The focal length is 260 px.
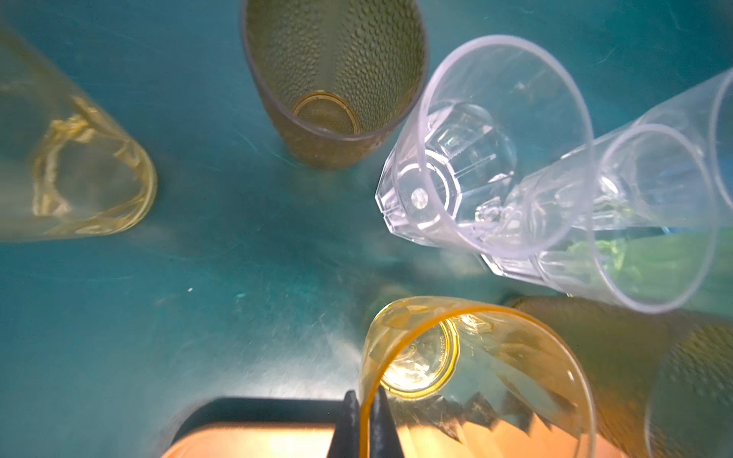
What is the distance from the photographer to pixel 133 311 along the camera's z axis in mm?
150

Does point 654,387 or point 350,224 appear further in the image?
point 350,224

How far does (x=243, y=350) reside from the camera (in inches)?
6.42

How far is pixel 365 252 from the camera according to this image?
0.591 feet

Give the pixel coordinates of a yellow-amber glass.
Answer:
[475, 368]

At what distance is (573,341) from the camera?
0.144m

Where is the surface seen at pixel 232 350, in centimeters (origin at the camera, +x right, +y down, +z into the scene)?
(-8.1, 5.7, 16.2)

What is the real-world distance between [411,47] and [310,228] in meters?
0.107

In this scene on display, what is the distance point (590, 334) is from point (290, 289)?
0.174 meters

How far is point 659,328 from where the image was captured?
118 mm

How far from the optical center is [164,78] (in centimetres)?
15.4

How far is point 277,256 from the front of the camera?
0.168 metres

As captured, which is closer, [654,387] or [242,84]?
[654,387]

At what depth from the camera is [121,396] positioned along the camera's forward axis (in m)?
0.149

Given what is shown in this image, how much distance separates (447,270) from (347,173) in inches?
3.91

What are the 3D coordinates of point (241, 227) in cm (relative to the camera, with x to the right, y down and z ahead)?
(-7.6, -1.5, 16.3)

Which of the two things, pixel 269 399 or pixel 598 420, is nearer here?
pixel 598 420

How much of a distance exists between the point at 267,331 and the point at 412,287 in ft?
0.338
